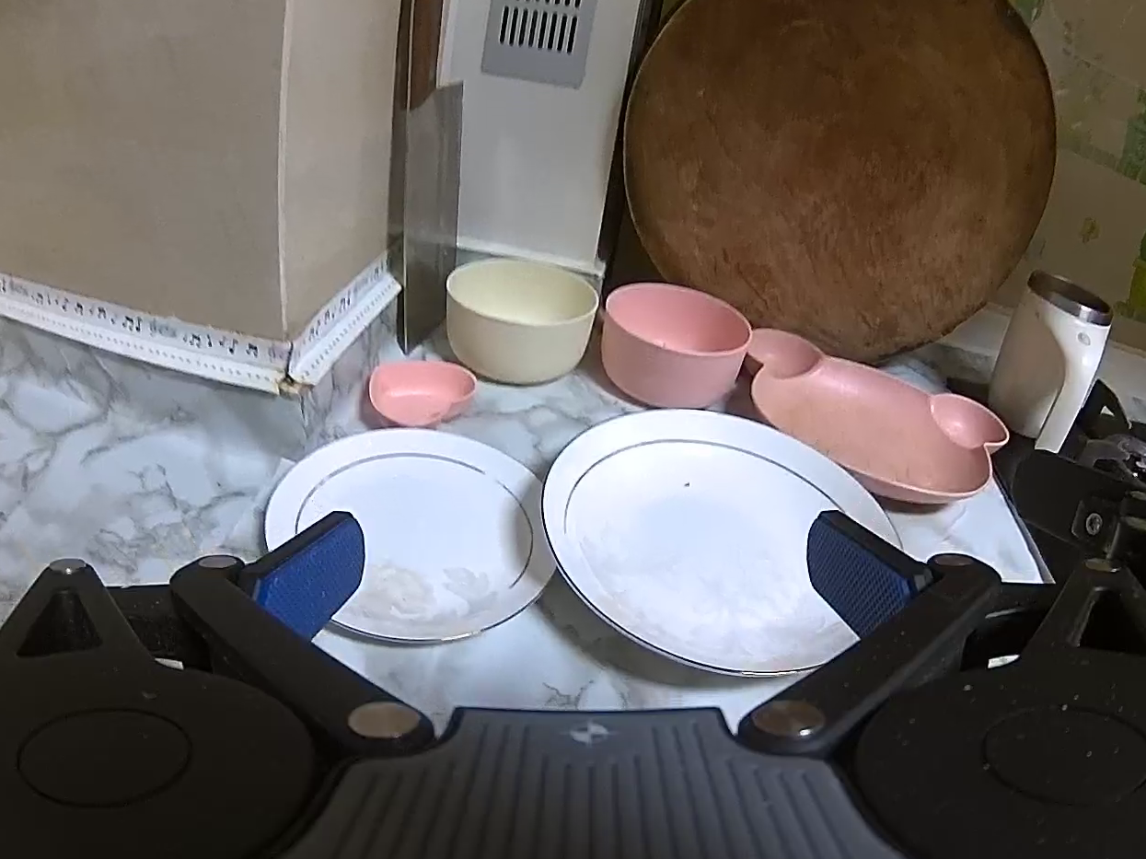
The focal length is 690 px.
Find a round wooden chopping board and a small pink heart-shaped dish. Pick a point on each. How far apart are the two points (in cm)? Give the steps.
Round wooden chopping board: pixel (839, 145), depth ≈ 50.2 cm
Small pink heart-shaped dish: pixel (421, 390), depth ≈ 46.6 cm
Offset in the image plane ≈ 36.7 cm
Depth offset = 50.2 - 46.6 = 3.6 cm
Straight-line distance = √(offset in the image plane² + depth offset²) = √(36.7² + 3.6²) = 36.9 cm
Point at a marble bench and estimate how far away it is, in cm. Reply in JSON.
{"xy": [43, 476], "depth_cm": 32.2}
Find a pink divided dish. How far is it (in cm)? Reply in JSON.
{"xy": [881, 425], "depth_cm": 52.7}
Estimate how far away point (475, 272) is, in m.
0.538
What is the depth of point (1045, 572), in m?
0.391
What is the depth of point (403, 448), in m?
0.404
